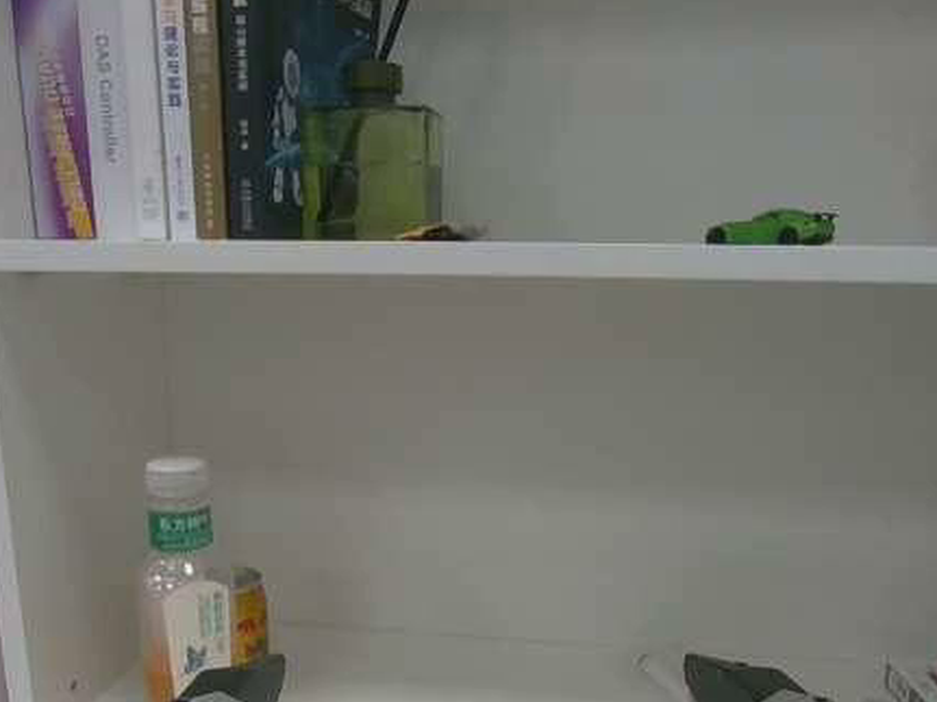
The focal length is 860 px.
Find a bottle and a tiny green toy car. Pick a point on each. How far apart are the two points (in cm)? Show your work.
Bottle: at (375, 153), depth ≈ 56.8 cm
Tiny green toy car: at (779, 224), depth ≈ 54.0 cm
Gap across the image ≈ 26.4 cm
Depth gap = 56.8 - 54.0 = 2.8 cm
Straight-line distance = √(gap across the image² + depth gap²) = √(26.4² + 2.8²) = 26.5 cm
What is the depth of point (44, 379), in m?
0.579
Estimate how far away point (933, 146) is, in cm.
63.2
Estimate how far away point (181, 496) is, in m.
0.558
